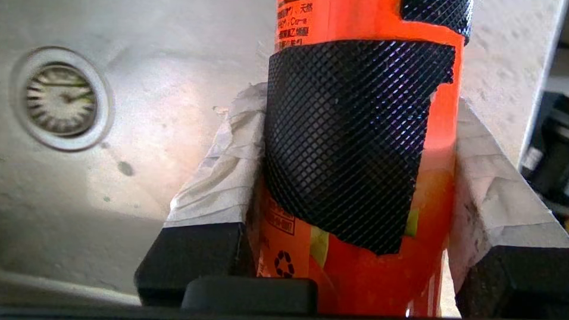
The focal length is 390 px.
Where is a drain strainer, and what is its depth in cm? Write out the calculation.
Position in the image: (62, 99)
Opposite edges: (28, 56), (93, 143)
Span in pixels = sqrt((93 - 28)**2 + (143 - 56)**2) = 109 px
Real span ~ 11.2 cm
Distance = focal length * real span / span in pixels = 390 * 11.2 / 109 = 40.1 cm
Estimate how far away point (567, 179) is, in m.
0.806
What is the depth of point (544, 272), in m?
0.077
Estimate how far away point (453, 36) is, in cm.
10.5
